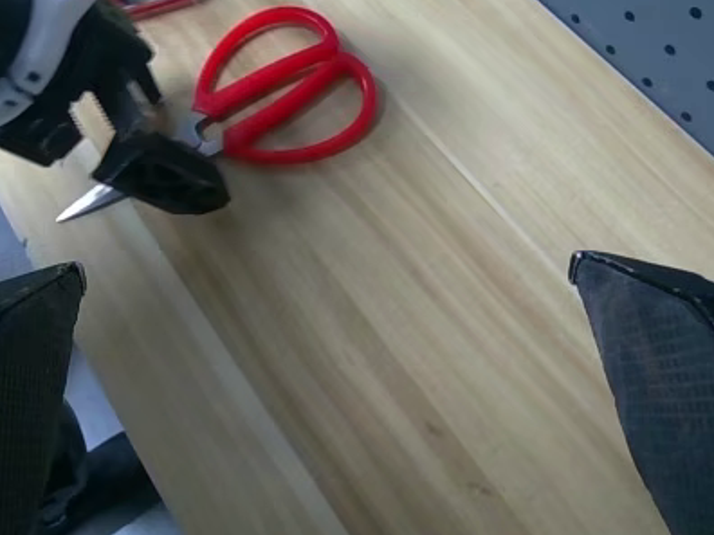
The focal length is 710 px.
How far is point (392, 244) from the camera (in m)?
0.318
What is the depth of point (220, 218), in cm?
32.9
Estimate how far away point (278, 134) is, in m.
0.348
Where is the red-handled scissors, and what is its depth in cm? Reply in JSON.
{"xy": [320, 63], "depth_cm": 36.3}
